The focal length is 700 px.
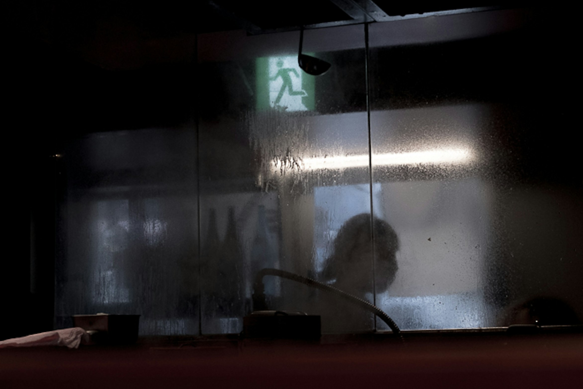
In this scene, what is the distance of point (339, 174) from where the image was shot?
119 inches

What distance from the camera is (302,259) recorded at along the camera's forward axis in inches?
119

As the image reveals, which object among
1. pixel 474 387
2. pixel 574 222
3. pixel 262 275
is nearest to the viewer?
pixel 474 387

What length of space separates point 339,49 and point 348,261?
92 cm

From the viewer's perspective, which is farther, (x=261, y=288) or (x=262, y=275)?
(x=261, y=288)

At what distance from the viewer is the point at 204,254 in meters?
3.13

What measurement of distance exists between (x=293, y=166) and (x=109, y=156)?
88 centimetres

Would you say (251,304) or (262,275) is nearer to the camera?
(262,275)

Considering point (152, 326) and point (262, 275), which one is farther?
point (152, 326)

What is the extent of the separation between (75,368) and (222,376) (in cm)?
16

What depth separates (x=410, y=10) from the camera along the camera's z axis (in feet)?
6.29

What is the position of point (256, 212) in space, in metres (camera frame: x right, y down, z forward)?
(-0.15, 0.08, 3.07)

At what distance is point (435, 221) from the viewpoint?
9.50 ft

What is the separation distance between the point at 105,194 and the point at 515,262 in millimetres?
1829

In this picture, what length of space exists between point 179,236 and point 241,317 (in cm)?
47

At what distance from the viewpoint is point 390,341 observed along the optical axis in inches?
39.9

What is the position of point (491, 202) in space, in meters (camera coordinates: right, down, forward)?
(0.80, 0.03, 2.85)

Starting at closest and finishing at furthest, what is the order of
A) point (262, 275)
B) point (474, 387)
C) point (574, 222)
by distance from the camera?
point (474, 387)
point (262, 275)
point (574, 222)

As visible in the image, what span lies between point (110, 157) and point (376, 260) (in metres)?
1.32

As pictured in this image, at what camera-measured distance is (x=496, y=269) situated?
2814mm

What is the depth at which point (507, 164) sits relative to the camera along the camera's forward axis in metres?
2.86

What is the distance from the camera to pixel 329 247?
2999mm

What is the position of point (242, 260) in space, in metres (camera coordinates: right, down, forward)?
(-0.21, 0.29, 3.06)
